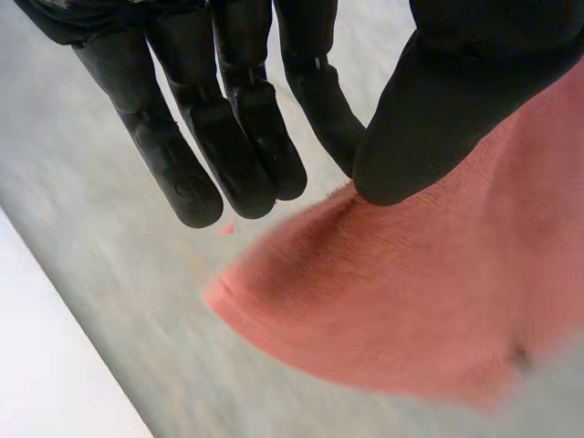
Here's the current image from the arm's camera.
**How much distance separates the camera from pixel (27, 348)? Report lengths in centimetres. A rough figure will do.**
From the viewpoint of this photo, pixel (27, 348) is 53 centimetres away.

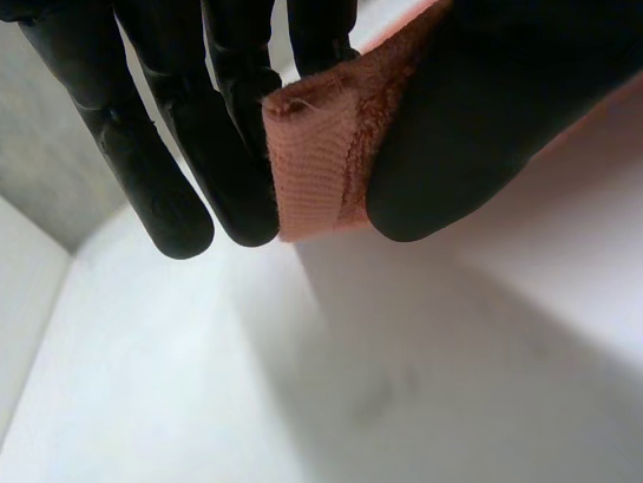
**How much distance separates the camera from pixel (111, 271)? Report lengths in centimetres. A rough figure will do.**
From the viewpoint of this photo, pixel (111, 271) is 46 centimetres away.

